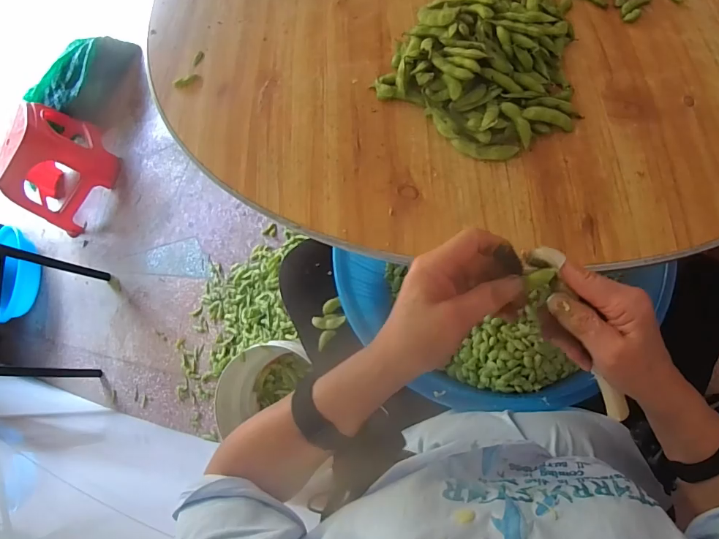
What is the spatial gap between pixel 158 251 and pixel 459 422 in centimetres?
129.2

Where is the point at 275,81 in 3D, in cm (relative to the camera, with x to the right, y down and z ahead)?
(-10.2, -20.8, 47.1)

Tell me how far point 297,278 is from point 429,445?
30.4 centimetres

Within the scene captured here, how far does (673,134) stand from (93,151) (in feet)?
5.88

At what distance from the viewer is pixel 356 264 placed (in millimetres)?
555

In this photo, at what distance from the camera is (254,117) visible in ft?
1.54

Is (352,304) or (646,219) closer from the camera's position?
(646,219)

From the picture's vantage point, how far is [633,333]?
26.0 centimetres

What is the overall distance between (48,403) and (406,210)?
183.6 cm

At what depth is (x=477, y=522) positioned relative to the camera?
9.35 inches

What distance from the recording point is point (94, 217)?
1.55m

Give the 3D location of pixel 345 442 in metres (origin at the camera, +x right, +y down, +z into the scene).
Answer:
(-0.029, 0.269, 0.670)

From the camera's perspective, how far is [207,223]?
1372 mm

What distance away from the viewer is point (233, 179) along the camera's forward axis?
0.46 m

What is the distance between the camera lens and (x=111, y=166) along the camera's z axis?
1555 millimetres

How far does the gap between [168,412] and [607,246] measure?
4.555ft

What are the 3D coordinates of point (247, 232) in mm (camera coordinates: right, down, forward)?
(-345, -112, 1341)

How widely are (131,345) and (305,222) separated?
126.7 cm

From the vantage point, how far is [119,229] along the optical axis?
5.003 feet
